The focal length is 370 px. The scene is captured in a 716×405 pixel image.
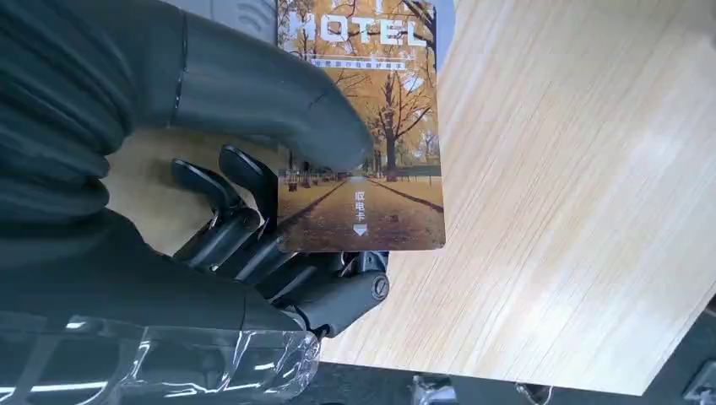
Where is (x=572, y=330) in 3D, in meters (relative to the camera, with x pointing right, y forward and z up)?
(0.150, 0.254, -0.088)

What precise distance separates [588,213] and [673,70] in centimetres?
8.5

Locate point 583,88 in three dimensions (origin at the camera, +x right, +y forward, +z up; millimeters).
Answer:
(108, 173, 56)

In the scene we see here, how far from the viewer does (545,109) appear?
0.169 metres

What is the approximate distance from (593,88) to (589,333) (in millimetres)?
185

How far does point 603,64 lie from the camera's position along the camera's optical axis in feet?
0.563

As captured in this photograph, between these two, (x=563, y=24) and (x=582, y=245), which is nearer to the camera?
(x=563, y=24)

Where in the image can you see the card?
[409, 139]

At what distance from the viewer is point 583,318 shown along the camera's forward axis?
0.830ft

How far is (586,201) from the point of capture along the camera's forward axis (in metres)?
0.205

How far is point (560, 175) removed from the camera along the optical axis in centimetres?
18.9

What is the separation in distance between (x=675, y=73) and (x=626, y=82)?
0.115 feet

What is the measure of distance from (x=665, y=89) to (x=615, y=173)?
0.163ft

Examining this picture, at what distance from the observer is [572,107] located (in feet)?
0.573

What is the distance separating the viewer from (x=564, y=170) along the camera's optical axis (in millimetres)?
189

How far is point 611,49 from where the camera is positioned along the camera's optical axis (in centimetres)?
17.0
